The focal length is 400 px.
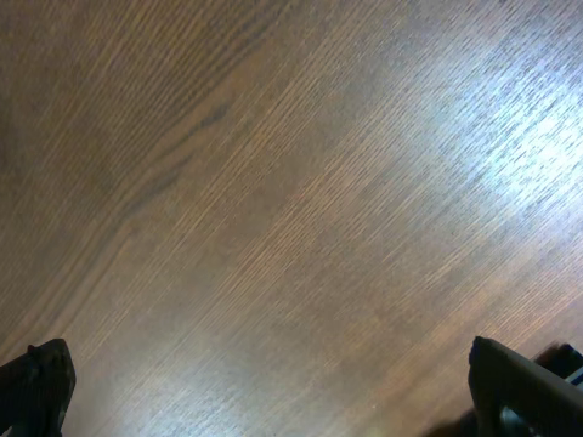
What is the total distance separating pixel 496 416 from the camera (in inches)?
3.29

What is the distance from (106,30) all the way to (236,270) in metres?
0.16

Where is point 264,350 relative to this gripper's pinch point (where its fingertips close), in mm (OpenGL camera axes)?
(-14, -65, -203)

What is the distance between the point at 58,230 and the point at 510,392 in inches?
10.05

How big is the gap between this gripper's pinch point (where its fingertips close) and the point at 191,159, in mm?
166

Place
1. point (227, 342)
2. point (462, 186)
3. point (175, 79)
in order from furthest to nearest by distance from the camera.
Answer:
point (227, 342)
point (462, 186)
point (175, 79)

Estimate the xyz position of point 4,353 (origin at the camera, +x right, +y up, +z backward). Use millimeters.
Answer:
(-214, -101, -276)

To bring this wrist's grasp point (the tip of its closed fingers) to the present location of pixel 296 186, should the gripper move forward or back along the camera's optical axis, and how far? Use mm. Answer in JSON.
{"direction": "forward", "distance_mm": 155}

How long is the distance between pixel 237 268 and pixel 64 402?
0.18 m

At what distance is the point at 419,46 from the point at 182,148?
0.484 ft

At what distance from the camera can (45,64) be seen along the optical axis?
20.6 cm

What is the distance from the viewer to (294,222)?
0.851ft

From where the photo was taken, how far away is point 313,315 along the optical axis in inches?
11.41

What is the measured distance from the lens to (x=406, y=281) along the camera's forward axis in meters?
0.29

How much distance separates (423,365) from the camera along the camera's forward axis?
32.0 cm

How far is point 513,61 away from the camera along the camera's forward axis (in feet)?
0.77

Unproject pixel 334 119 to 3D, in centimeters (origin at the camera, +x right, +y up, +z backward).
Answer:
(2.5, 5.9, -23.6)

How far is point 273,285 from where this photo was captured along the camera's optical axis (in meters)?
0.28

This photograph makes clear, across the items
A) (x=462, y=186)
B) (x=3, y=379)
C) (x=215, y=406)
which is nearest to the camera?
(x=3, y=379)

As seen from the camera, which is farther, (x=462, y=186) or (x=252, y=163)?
(x=462, y=186)

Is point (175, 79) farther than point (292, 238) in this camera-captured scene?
No

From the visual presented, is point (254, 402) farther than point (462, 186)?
Yes

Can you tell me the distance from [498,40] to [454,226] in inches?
4.51

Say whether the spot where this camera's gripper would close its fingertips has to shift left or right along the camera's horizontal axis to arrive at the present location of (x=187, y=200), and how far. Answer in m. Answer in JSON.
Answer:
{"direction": "left", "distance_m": 0.059}

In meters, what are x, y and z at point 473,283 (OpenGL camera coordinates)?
(0.130, -0.047, -0.293)

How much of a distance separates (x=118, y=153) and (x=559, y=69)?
0.26 metres

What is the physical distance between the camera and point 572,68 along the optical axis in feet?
0.79
